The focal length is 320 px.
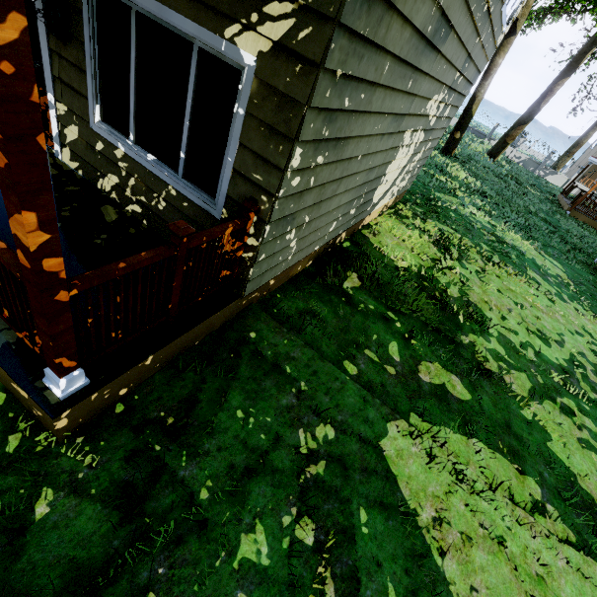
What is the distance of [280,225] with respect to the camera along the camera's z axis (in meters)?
3.26

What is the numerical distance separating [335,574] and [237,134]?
3.61 m

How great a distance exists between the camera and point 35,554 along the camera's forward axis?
190 centimetres

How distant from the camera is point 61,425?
2.22 m

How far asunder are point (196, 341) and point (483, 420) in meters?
3.78

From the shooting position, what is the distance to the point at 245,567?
7.19 feet

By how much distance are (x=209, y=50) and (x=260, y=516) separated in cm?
373

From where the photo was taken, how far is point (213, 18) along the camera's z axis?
95.7 inches

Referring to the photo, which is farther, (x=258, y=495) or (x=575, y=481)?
(x=575, y=481)

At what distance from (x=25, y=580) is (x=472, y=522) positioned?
355 centimetres

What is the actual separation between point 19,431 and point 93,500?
77 cm

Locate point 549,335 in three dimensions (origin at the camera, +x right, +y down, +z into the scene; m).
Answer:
(5.34, 0.79, 6.74)

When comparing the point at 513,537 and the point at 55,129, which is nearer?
the point at 513,537

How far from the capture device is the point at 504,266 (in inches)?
348

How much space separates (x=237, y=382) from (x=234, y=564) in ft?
4.77

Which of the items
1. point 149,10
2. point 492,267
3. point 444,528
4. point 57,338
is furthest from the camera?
point 492,267

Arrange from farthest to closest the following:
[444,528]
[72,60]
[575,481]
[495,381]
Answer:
[495,381] → [575,481] → [72,60] → [444,528]

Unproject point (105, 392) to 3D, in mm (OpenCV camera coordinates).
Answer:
(-1501, 731, 2429)

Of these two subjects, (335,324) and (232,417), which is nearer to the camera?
(232,417)

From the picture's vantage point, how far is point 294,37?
220 centimetres

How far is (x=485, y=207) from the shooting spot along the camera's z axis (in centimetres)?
1327

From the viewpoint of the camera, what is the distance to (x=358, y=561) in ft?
8.07

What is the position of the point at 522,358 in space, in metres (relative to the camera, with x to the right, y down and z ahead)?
(4.01, 1.08, 5.64)
